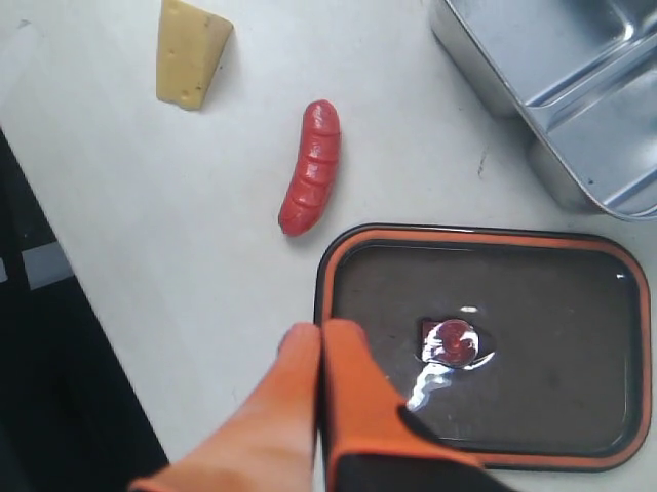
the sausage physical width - 2.8 centimetres
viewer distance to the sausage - 33.2 centimetres
